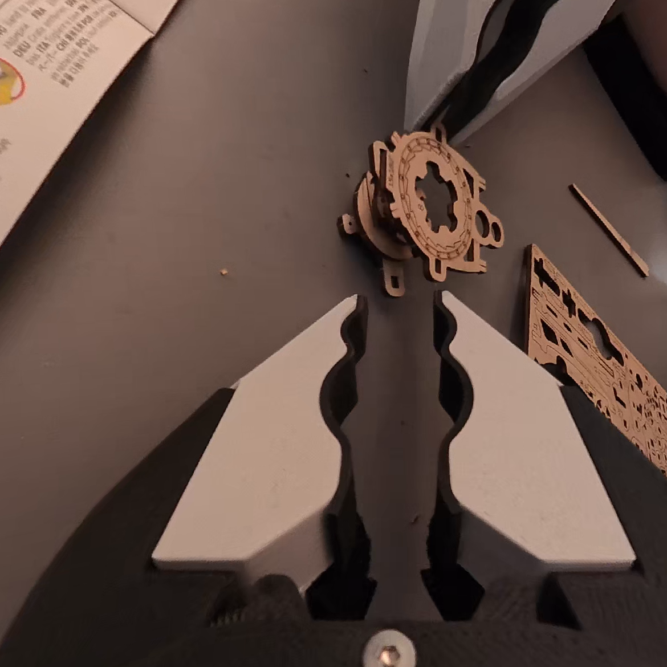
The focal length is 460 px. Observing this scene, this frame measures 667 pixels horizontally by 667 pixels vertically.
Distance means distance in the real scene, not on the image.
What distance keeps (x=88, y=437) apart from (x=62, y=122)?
0.066 m

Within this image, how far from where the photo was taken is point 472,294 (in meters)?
0.191

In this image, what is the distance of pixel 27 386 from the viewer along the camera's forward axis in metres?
0.107

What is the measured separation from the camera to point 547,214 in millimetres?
235

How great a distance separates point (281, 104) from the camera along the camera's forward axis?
0.153 metres

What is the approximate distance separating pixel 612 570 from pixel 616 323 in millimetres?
250

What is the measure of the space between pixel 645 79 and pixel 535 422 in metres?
0.365

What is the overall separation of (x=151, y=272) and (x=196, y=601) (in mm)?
84

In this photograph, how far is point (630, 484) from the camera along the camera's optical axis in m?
0.067

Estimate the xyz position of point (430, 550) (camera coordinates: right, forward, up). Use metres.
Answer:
(0.035, 0.156, -0.076)

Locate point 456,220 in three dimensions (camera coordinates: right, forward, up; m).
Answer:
(0.043, 0.152, 0.038)

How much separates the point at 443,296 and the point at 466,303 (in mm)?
66

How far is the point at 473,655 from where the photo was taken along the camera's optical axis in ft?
0.157

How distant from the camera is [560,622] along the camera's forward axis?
56 millimetres

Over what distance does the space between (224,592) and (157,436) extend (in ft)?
0.203

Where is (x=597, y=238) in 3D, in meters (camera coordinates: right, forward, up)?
(0.166, 0.265, 0.059)

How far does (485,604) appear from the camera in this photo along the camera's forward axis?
0.055m

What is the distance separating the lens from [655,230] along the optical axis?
0.321 m
